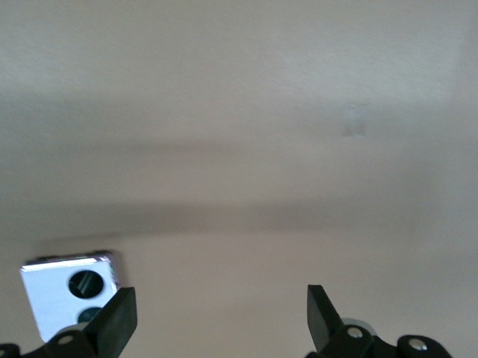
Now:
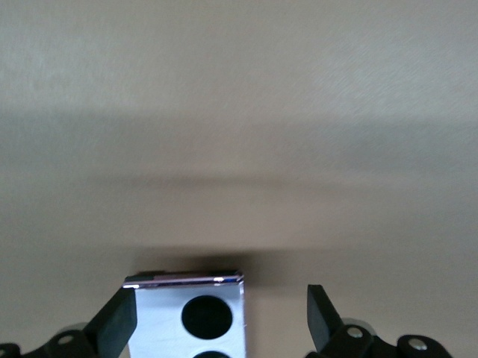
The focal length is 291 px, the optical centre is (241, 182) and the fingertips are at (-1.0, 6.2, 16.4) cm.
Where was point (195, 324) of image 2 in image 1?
[79, 289]
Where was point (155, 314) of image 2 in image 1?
[48, 284]
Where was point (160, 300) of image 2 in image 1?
[51, 275]
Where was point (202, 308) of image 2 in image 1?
[82, 278]
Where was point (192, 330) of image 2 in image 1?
[76, 294]
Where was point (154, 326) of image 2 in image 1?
[48, 292]
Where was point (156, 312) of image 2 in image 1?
[49, 283]
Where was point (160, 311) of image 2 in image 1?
[52, 282]
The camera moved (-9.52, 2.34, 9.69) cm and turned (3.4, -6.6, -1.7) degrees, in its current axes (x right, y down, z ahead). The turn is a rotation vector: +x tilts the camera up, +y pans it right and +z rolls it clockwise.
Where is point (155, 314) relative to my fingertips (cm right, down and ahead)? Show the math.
Same point in image 1: (48, 284)
Lens distortion: small
With the camera's turn undone = (48, 284) rotated by (-3.4, 6.6, 1.7) degrees = (87, 291)
Shift in x = 87 - 155 = -68 px
Pixels from centre = 87 - 241 = -154 px
Depth = (focal length * move right - pixels from centre * move ahead) / shift = (291 * (-9.52) - (-154) * 9.69) / (-68) = (-2770.32 - (-1492.26)) / (-68) = -1278.06 / (-68) = 18.8 cm
Right of the camera = (x - centre x) * depth / focal length = (155 - 241) * 18.8 / 291 = -5.6 cm
Down from the camera = (y - centre y) * depth / focal length = (314 - 182) * 18.8 / 291 = 8.5 cm
Offset = (right, down, depth) - fingertips = (-5.6, 8.5, 18.8) - (-1.0, 6.2, 16.4) = (-4.6, 2.3, 2.4) cm
Between the fingers? no
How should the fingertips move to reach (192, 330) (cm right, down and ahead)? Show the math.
Same point in image 1: (76, 294)
Lens distortion: small
With the camera's turn undone = (76, 294) rotated by (-3.4, 6.6, 1.7) degrees = (111, 303)
Shift in x = 111 - 192 = -81 px
Pixels from centre = 111 - 241 = -130 px
Depth = (focal length * move right - pixels from centre * move ahead) / shift = (291 * (-9.52) - (-130) * 9.69) / (-81) = (-2770.32 - (-1259.7)) / (-81) = -1510.62 / (-81) = 18.6 cm
Right of the camera ~ -3.2 cm
Down from the camera ~ 9.6 cm
Offset = (right, down, depth) - fingertips = (-3.2, 9.6, 18.6) - (-1.0, 6.2, 16.4) = (-2.2, 3.4, 2.2) cm
Between the fingers? no
